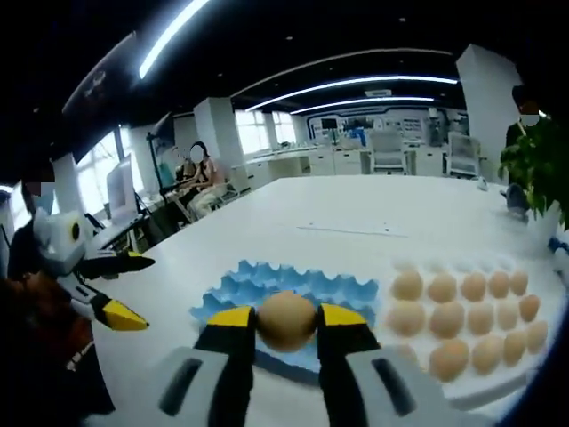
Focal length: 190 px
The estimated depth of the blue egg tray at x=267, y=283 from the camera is 254mm.
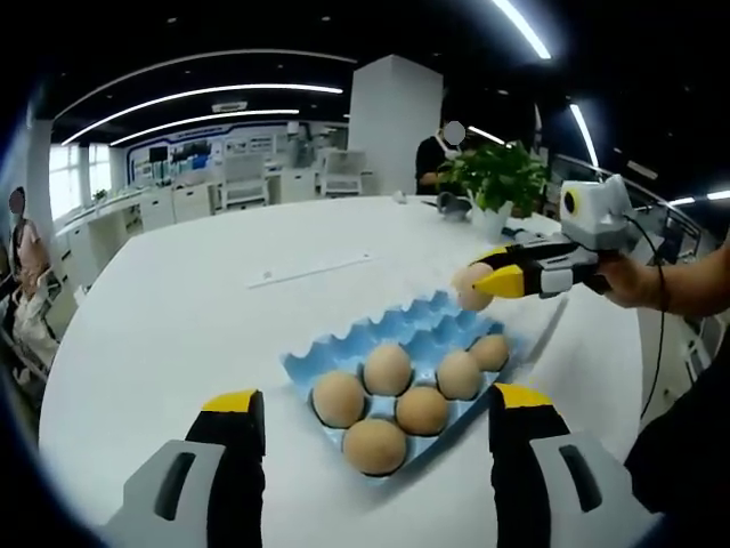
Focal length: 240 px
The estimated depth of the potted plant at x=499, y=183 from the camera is 611mm.
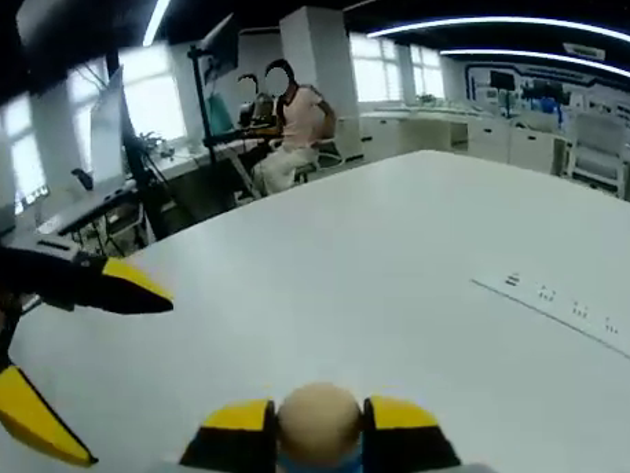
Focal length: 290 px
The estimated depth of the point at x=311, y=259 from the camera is 350mm.
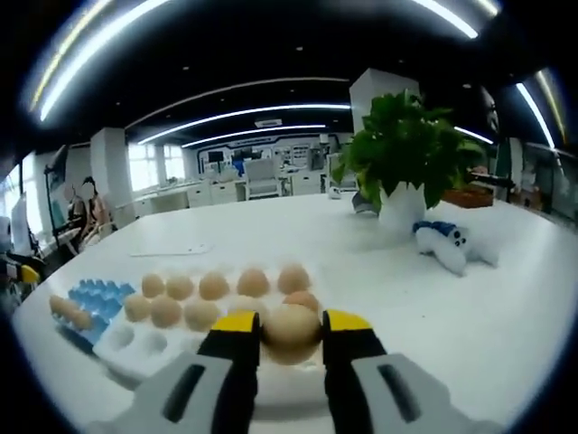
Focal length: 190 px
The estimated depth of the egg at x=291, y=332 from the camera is 94mm.
